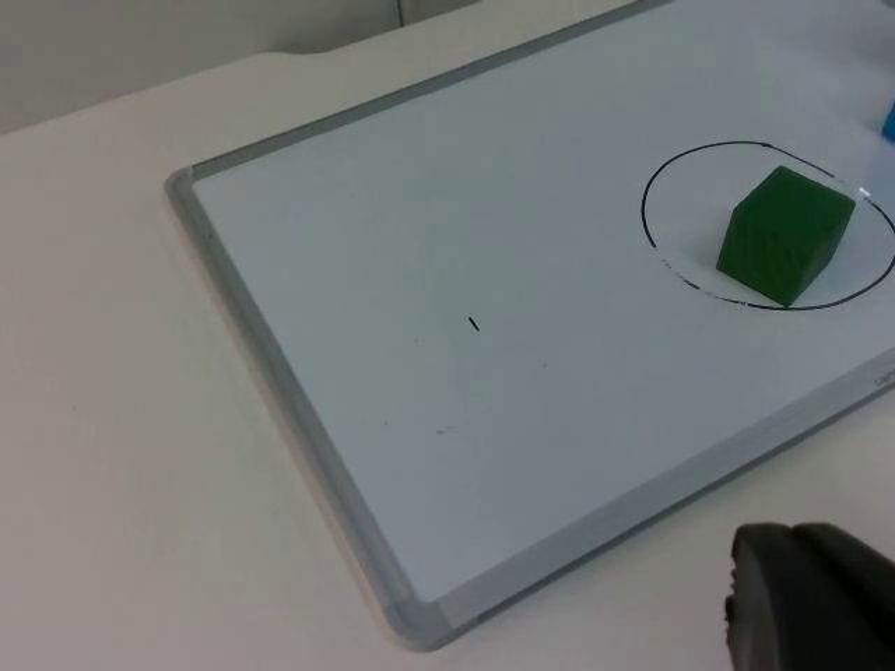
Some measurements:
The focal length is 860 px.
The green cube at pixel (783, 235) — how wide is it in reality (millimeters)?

About 66mm.

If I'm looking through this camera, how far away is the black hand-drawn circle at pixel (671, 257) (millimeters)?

Roughly 529mm from the viewpoint.

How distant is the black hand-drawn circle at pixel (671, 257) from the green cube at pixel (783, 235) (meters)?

They're about 0.075m apart.

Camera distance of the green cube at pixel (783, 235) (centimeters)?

47.0cm or so.

